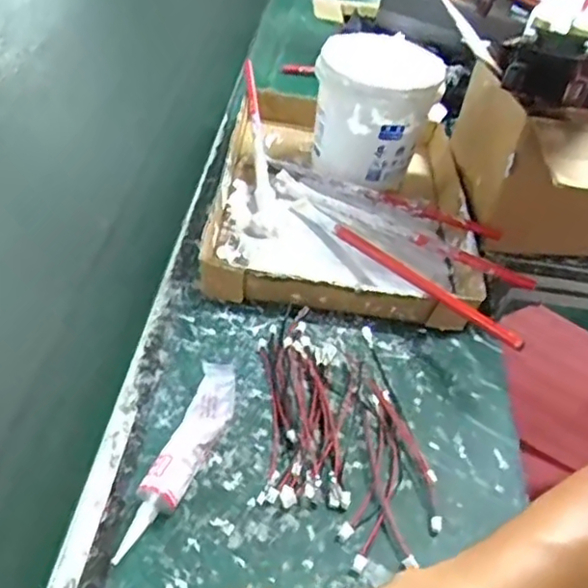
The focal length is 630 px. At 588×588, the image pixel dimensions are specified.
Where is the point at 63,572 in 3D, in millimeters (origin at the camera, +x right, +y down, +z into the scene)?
(-129, 156, 352)

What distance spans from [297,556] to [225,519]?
0.049m

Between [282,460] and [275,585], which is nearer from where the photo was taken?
[275,585]

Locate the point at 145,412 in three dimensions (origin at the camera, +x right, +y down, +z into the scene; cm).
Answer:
(-10.2, 8.1, 43.1)

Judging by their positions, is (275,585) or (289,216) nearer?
(275,585)

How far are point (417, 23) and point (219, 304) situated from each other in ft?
1.761

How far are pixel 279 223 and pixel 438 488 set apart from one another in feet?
0.912

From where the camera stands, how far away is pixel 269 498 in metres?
0.392

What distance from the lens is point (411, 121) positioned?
23.83 inches

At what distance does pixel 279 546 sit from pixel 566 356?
2.729ft

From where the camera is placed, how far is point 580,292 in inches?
24.85

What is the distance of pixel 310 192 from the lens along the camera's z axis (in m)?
0.616

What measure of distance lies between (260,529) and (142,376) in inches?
5.62

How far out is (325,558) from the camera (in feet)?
1.227

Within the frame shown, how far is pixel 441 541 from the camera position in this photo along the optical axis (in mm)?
392

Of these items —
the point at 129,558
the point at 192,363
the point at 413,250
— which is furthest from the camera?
the point at 413,250

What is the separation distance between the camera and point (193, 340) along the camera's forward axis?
1.583 ft

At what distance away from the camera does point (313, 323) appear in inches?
20.07

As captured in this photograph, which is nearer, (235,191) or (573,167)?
(573,167)

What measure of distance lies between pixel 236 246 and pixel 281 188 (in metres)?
0.097

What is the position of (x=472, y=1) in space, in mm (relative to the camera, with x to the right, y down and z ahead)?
(249, -407, 873)

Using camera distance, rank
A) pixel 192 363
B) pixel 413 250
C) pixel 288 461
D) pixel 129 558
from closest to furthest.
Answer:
pixel 129 558
pixel 288 461
pixel 192 363
pixel 413 250

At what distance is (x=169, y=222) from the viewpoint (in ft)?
1.956
